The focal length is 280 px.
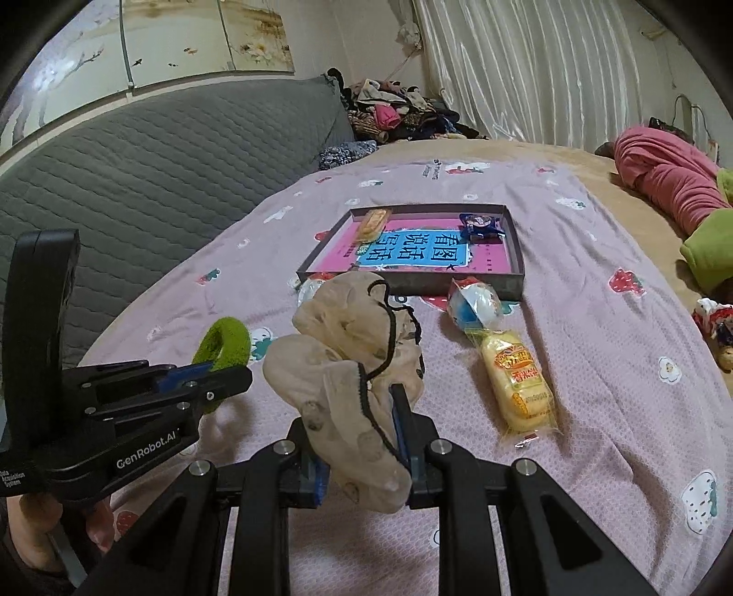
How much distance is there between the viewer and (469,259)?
0.374m

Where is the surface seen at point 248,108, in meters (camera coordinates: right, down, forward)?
(-0.466, -0.859, 0.829)

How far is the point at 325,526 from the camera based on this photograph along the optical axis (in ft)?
0.507

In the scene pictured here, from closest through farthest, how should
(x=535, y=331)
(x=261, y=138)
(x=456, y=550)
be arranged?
(x=456, y=550) → (x=535, y=331) → (x=261, y=138)

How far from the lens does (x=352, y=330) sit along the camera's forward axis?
0.338 ft

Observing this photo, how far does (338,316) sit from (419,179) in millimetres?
695

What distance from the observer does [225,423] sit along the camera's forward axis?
238 mm

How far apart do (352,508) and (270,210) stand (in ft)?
2.518

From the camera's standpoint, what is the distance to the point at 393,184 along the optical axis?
682 mm

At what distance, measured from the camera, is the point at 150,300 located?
1.561ft

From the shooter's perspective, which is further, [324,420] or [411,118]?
[411,118]

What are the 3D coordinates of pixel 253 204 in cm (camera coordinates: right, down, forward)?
(-40.1, -42.1, 90.2)

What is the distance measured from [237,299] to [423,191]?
461mm

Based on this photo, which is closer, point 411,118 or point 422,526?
point 422,526

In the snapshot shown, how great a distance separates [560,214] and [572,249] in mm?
135

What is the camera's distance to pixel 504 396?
18.2 centimetres

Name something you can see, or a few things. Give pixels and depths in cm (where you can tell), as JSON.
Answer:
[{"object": "bun", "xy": [516, 379], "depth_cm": 18.2}, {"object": "beige scrunchie", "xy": [347, 367]}]

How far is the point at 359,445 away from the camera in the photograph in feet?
0.219
